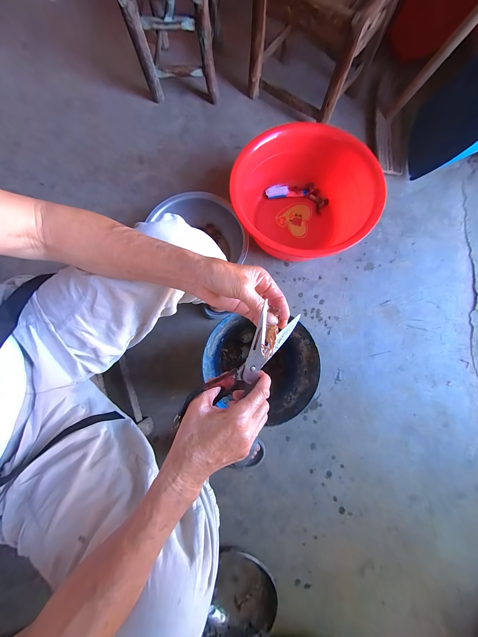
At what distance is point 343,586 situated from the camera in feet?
1.979

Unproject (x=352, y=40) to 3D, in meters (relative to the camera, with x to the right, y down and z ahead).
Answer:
(0.333, -0.813, 0.634)

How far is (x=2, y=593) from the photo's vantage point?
61.2 cm

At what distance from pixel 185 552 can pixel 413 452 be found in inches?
28.77

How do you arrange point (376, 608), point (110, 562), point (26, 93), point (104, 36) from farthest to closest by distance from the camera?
point (104, 36) → point (26, 93) → point (376, 608) → point (110, 562)

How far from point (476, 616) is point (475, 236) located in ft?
3.718

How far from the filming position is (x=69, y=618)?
0.619ft

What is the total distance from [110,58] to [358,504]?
2.278 m

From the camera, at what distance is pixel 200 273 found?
25.9cm

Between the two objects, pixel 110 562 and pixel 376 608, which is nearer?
pixel 110 562

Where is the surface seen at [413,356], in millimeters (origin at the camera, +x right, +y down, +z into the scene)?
(578, 127, 718)

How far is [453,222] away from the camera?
79.8 centimetres

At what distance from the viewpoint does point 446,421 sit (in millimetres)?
682

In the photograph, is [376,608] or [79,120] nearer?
[376,608]

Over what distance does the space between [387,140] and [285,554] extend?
1479 millimetres

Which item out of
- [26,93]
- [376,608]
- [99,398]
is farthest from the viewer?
[26,93]

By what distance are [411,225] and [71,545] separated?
1169mm

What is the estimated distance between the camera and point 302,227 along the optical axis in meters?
0.808

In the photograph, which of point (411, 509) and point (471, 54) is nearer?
point (411, 509)

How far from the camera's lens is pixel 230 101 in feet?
2.903

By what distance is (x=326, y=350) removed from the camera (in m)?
0.735

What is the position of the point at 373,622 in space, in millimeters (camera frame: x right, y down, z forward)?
(357, 807, 575)

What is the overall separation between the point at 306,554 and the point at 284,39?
5.861 ft
